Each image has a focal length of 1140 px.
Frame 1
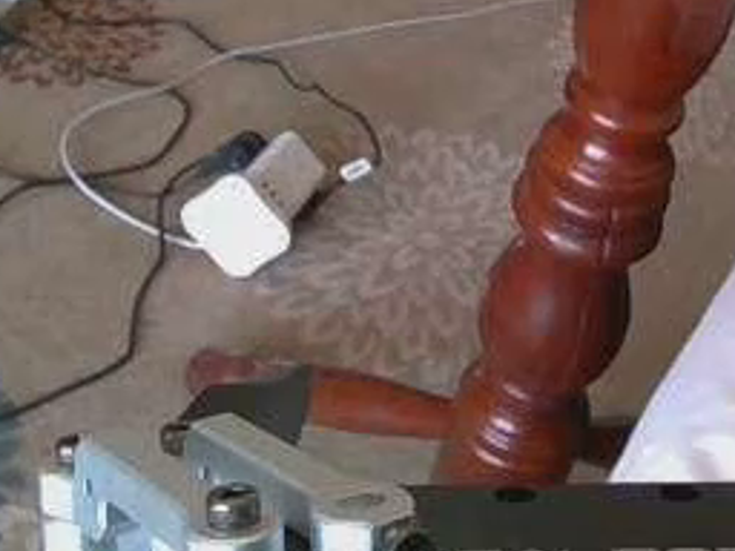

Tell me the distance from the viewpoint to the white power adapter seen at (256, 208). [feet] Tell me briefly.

Roughly 4.1 feet from the viewpoint.

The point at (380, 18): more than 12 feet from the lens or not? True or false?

False.

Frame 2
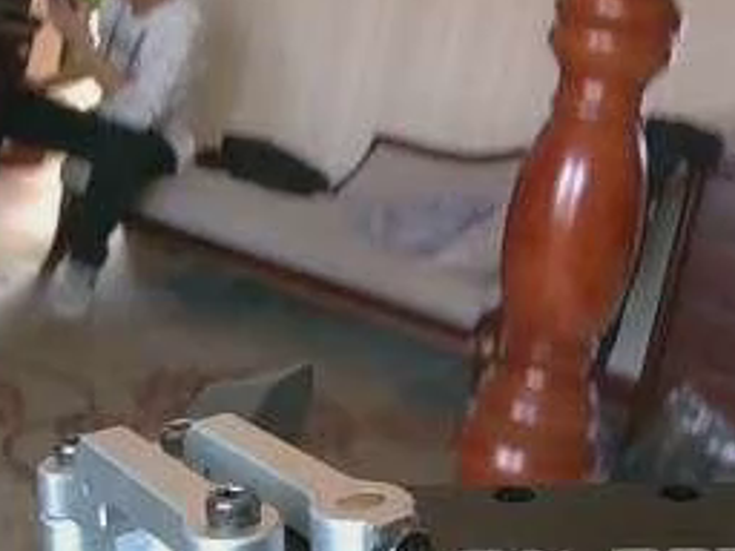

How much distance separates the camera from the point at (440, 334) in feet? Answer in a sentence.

The point at (440, 334) sits about 10.5 feet away.

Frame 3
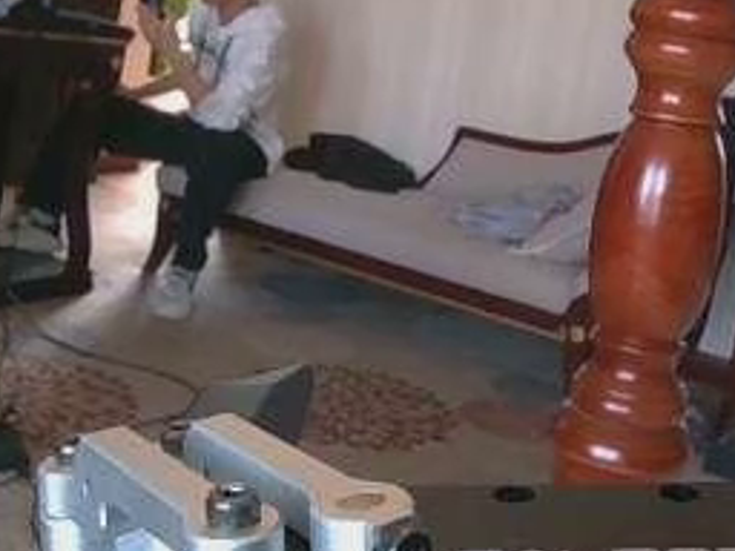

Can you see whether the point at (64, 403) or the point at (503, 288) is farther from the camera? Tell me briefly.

the point at (503, 288)

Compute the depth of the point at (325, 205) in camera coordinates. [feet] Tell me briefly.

11.7 feet from the camera.

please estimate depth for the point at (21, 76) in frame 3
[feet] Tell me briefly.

About 10.6 feet.

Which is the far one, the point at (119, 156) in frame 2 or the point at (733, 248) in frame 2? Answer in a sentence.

The point at (119, 156) in frame 2 is the farther one.

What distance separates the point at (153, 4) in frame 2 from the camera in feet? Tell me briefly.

Looks like 11.6 feet.

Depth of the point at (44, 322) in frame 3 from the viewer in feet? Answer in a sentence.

Its depth is about 10.8 feet.

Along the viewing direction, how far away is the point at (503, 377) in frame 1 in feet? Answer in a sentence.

The camera is 2.8 feet from the point at (503, 377) in frame 1.

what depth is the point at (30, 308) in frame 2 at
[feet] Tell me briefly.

Somewhere near 11.1 feet.

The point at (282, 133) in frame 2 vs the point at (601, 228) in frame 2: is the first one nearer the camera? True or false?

False.

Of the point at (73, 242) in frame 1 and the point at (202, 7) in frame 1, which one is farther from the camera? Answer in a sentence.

The point at (202, 7) in frame 1 is deeper.

